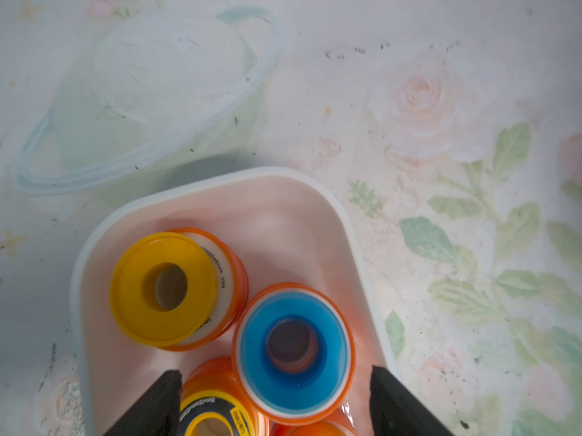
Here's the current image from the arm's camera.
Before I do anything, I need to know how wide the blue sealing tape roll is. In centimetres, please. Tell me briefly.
Something like 6.8 cm.
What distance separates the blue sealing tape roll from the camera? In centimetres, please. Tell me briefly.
Estimated at 13.9 cm.
